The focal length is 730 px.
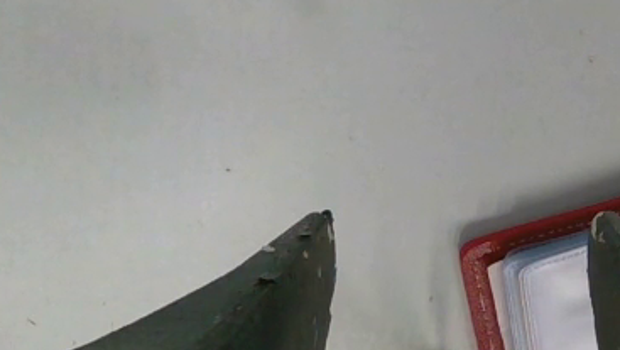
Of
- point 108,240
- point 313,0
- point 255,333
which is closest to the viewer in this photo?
point 255,333

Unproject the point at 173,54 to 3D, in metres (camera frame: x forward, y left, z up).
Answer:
(0.183, 0.031, 0.029)

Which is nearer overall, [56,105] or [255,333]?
[255,333]

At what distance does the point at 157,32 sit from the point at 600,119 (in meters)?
0.120

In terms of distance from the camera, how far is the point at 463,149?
197 millimetres

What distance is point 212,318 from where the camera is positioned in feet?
0.314

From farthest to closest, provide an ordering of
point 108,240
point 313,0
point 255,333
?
point 108,240 → point 313,0 → point 255,333

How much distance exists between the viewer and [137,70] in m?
0.184

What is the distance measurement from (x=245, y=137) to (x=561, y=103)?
0.086 metres

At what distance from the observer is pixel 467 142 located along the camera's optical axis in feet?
0.646

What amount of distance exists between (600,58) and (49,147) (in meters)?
0.143

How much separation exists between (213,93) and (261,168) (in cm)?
2.3

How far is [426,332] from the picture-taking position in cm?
22.0

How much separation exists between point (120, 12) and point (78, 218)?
5.4 cm

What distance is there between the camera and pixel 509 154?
0.199 metres

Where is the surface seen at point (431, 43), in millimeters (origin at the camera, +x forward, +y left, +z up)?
(185, -31, 34)

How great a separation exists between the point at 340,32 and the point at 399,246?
6.3 cm

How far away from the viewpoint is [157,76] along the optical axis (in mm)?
185

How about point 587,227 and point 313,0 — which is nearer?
point 313,0

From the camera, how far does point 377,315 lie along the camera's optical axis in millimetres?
216

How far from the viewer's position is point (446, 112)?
0.193 meters

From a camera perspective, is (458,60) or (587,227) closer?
(458,60)

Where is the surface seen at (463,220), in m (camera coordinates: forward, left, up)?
(0.206, -0.044, -0.013)
